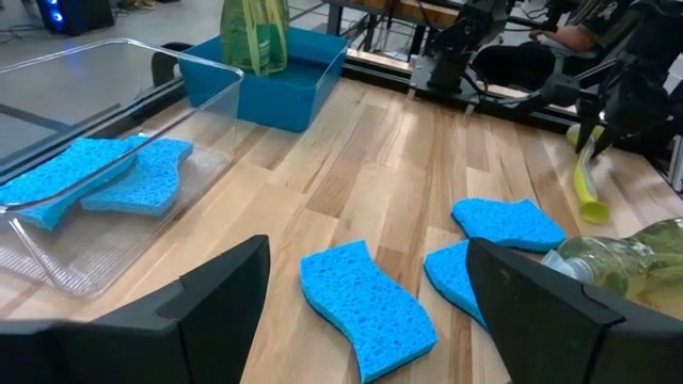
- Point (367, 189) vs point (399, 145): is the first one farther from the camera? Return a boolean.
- false
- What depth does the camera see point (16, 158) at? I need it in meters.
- about 0.315 meters
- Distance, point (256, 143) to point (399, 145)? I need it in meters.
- about 0.197 meters
